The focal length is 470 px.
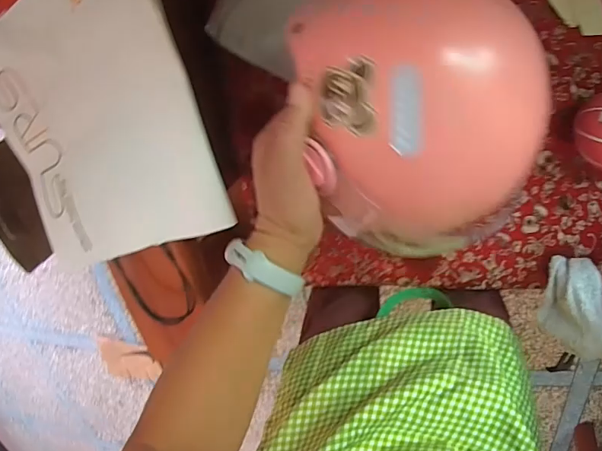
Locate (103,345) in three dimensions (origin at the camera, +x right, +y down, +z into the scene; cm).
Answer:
(-82.7, 43.7, 174.5)

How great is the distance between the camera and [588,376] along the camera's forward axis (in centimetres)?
115.4

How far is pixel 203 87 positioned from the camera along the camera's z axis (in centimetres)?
57.6

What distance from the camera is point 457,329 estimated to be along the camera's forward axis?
0.55 metres

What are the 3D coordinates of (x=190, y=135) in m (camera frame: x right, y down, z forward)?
(-0.099, -0.079, 0.401)

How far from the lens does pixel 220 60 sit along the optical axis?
539mm

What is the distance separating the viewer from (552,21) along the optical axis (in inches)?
16.41

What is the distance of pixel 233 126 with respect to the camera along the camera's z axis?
58.9cm

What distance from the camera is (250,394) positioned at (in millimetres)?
341

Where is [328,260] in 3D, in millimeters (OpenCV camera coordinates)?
(39, 49, 652)

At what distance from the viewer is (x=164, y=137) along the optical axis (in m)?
0.41

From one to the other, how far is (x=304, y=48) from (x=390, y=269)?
0.39 m

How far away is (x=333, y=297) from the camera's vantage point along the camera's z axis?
759mm
